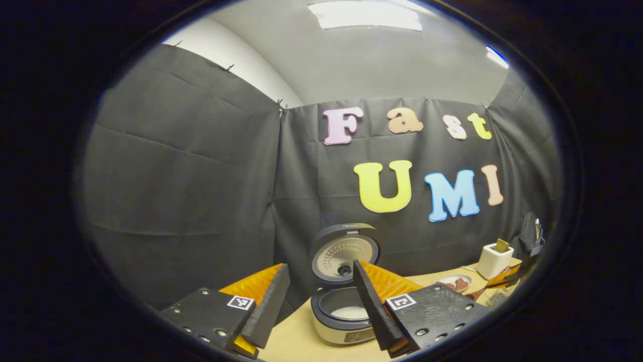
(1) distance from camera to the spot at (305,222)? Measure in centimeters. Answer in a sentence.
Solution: That's 85 centimeters.
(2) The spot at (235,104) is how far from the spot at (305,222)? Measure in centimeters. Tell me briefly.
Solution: Close to 92 centimeters.
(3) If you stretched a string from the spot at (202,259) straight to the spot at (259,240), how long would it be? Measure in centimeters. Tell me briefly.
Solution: Close to 37 centimeters.
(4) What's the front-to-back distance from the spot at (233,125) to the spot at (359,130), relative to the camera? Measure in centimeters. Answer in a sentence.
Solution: It's 18 centimeters farther away.
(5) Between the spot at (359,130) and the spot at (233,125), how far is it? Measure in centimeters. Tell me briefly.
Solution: 77 centimeters
